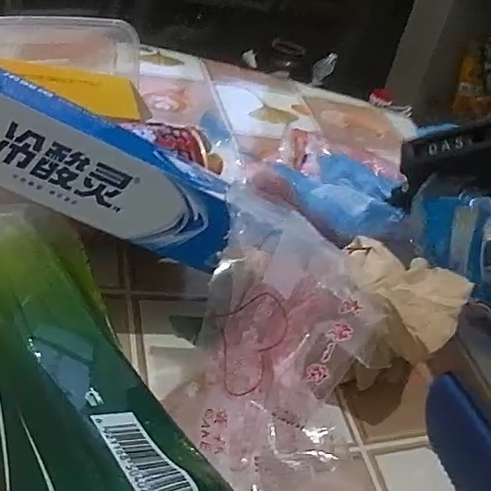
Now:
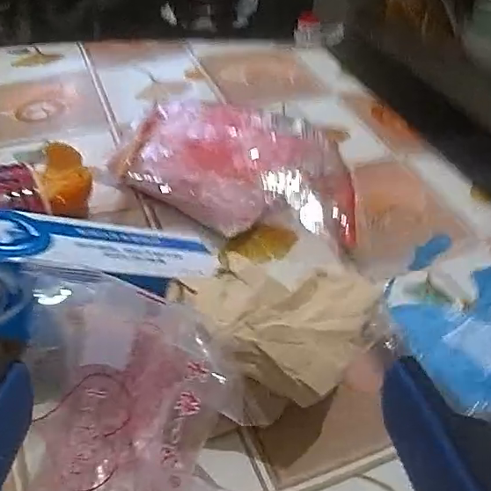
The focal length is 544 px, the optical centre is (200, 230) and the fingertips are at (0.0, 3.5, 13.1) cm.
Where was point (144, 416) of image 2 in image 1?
[287, 346]
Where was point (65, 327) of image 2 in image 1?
[245, 253]
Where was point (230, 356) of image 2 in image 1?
[372, 305]
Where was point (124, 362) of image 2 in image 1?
[290, 292]
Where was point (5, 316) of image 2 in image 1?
[181, 237]
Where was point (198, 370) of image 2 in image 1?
[354, 306]
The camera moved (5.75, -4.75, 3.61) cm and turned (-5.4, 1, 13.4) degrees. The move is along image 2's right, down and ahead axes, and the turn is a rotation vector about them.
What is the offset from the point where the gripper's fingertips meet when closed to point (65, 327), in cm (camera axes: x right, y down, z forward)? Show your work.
In image 1: (245, 253)
Lens distortion: small
Without the rotation = (245, 253) rotated by (5.4, -1, -13.4) degrees = (234, 192)
Shift in x = 234 - 65 = 169 px
Pixels from centre = 234 - 200 = 34 px
Depth = (focal length * move right - pixels from centre * move ahead) / shift = (544 * 5.75 - 34 * 3.61) / 169 = (3128 - 122.74) / 169 = 3005.26 / 169 = 17.8 cm
Right of the camera: about -4.6 cm
Down from the camera: about 3.3 cm
From the fingertips = (right, down, depth) - fingertips = (-4.6, 3.3, 17.8) - (0.0, 3.5, 13.1) = (-4.6, -0.2, 4.7) cm
Between the fingers? no
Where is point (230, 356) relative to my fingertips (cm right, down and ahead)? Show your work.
In image 1: (372, 305)
Lens distortion: small
Without the rotation = (372, 305) rotated by (5.4, -1, -13.4) degrees = (367, 213)
Shift in y = 213 - 356 = -143 px
Pixels from centre = 213 - 230 = -17 px
Depth = (focal length * move down - pixels from centre * move ahead) / shift = (544 * (-4.75) - (-17) * 3.61) / (-143) = (-2584 - (-61.37)) / (-143) = -2522.63 / (-143) = 17.6 cm
Right of the camera = (x - centre x) * depth / focal length = (230 - 200) * 17.6 / 544 = 1.0 cm
Down from the camera = (y - centre y) * depth / focal length = (356 - 230) * 17.6 / 544 = 4.1 cm
From the fingertips = (right, down, depth) - fingertips = (1.0, 4.1, 17.6) - (0.0, 3.5, 13.1) = (1.0, 0.6, 4.5) cm
Between the fingers? no
